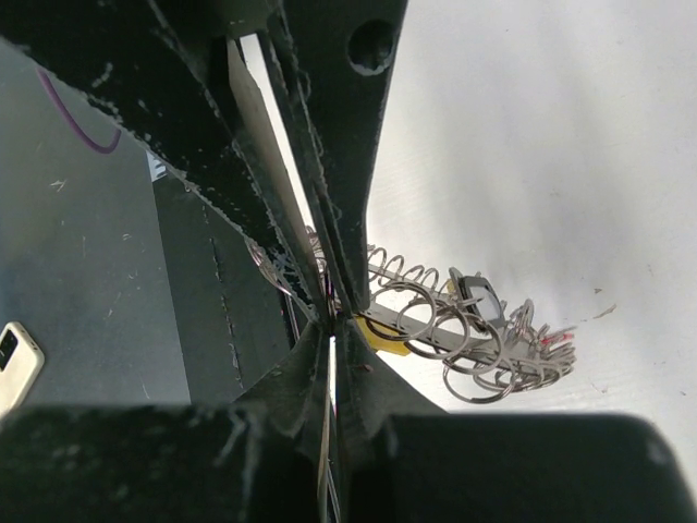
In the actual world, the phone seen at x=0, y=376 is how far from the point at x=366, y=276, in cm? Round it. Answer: 67 centimeters.
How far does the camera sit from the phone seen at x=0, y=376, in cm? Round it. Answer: 59 centimeters.
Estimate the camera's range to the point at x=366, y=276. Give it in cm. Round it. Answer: 12 centimeters.
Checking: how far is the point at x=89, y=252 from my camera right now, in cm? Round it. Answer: 56 centimeters.
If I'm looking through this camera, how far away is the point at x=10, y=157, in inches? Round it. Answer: 25 inches.
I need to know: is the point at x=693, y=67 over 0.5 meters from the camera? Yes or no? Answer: No.
